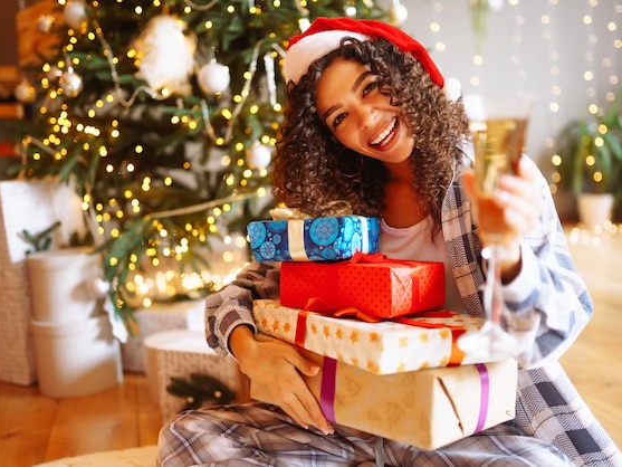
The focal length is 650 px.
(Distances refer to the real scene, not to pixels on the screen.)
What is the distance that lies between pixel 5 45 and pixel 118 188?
249 centimetres

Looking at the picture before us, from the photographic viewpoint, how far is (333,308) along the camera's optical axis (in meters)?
1.00

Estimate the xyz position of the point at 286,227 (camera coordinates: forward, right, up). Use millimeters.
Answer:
(1064, -40, 10)

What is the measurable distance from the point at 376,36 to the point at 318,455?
76 cm

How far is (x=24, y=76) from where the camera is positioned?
3389mm

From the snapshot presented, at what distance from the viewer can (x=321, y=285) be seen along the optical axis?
102 centimetres

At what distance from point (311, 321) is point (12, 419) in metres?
1.27

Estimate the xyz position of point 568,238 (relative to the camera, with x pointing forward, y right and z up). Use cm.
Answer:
(406, 162, -3)

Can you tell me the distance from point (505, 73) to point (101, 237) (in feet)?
10.8

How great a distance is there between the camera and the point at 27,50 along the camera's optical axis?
2717 mm

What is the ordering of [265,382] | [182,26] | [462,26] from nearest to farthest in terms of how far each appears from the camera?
[265,382], [182,26], [462,26]

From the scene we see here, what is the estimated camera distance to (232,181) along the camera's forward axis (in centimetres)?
207

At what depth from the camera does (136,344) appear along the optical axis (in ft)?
7.28

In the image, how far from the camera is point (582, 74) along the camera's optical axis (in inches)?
181

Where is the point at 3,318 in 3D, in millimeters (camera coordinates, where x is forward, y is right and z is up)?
(2179, -1022, -284)

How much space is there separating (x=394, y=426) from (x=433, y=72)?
649 mm

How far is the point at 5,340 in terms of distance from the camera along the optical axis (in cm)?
219

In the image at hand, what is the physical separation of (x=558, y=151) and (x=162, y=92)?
343 cm

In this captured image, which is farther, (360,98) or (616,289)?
(616,289)

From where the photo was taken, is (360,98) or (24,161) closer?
(360,98)

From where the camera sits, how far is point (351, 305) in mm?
974

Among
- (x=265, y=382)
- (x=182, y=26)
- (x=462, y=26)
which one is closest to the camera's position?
(x=265, y=382)

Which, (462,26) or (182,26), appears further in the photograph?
(462,26)
